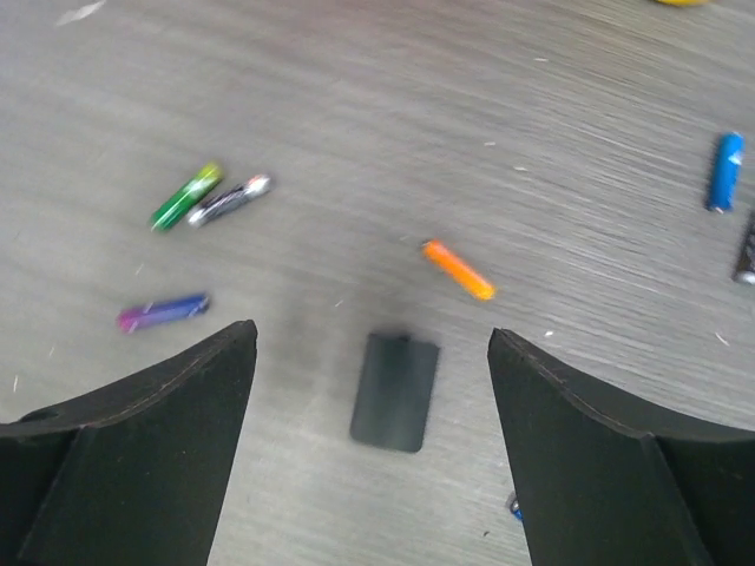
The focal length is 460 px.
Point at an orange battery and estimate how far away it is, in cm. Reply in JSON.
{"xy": [437, 252], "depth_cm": 23.7}
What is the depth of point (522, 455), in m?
0.117
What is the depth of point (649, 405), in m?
0.086
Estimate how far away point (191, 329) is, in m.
0.239
